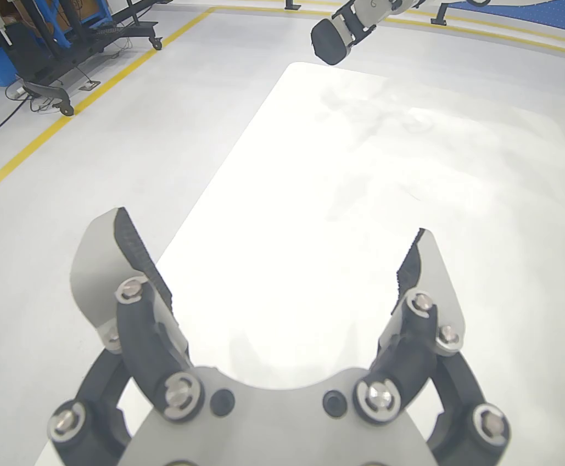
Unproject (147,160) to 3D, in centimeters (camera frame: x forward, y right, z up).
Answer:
(131.0, -69.1, 37.0)

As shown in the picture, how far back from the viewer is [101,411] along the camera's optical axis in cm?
7.0

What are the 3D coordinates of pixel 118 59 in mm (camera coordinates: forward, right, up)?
(1962, -1320, 1393)

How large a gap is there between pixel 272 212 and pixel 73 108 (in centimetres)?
191.5

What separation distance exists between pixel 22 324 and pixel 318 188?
3.788 ft

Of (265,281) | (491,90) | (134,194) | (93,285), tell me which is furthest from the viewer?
(491,90)

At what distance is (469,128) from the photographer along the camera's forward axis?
47.6 cm

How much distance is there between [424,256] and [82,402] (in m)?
0.12

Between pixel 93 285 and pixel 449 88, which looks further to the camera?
pixel 449 88

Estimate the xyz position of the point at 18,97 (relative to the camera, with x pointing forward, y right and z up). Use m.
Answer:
(1.702, -1.910, 0.974)

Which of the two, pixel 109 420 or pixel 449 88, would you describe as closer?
pixel 109 420

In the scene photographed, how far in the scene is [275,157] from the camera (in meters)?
0.42

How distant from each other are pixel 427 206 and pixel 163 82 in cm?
198.6

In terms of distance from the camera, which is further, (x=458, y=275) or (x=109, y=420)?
(x=458, y=275)

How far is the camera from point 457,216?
36.5 centimetres

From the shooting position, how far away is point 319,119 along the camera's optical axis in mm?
475

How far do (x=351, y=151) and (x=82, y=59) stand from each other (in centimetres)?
233.7

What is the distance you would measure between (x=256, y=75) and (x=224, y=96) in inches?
12.77

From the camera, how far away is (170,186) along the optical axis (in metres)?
1.21

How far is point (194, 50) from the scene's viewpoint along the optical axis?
6.577 feet

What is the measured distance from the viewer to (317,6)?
240.8 centimetres

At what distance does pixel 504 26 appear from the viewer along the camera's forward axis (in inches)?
84.18

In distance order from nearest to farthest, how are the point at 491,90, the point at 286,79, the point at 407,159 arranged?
the point at 407,159 < the point at 286,79 < the point at 491,90
